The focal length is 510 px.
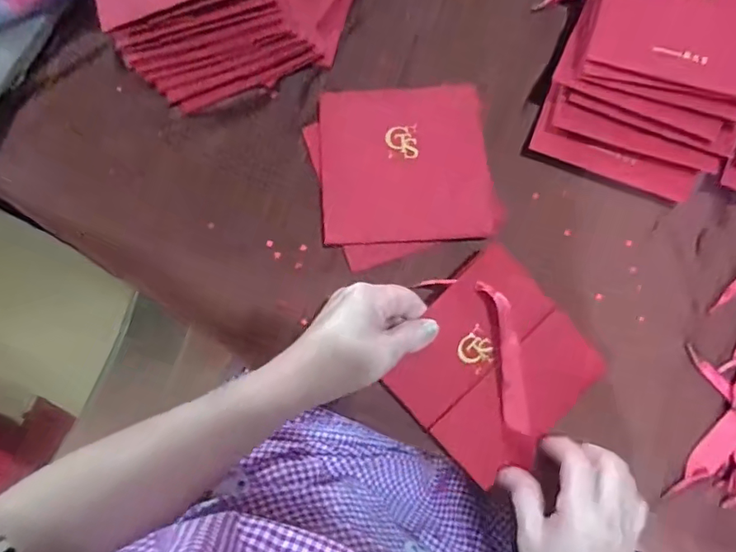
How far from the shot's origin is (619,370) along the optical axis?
1.326 ft

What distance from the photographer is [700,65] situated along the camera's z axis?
1.313ft

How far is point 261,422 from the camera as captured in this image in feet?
1.078

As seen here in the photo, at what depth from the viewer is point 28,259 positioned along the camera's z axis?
31.71 inches

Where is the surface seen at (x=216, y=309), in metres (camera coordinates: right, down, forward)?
(-0.126, 0.029, 0.435)

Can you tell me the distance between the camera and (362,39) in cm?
49.0

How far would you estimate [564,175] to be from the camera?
0.453 m

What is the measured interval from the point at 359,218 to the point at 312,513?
23.2 cm

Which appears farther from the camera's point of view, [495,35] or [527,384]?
[495,35]

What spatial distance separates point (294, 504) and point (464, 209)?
0.884 feet

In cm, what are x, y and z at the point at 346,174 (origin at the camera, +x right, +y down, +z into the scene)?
(-1.7, -8.5, 43.4)

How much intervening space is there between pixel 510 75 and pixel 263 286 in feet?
0.980

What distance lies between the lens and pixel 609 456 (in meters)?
0.361

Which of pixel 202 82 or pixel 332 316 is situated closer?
pixel 332 316

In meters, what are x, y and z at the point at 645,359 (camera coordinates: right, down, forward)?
(0.226, 0.068, 0.405)

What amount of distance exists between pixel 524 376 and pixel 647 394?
107mm

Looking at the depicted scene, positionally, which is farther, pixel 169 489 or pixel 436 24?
pixel 436 24

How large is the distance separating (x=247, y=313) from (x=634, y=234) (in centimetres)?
33.8

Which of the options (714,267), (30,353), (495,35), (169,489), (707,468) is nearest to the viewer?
(169,489)

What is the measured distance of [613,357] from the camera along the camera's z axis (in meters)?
0.405

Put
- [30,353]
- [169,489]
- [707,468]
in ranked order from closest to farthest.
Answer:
[169,489]
[707,468]
[30,353]

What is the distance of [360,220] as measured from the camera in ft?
1.409

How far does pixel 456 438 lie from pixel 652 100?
318 mm
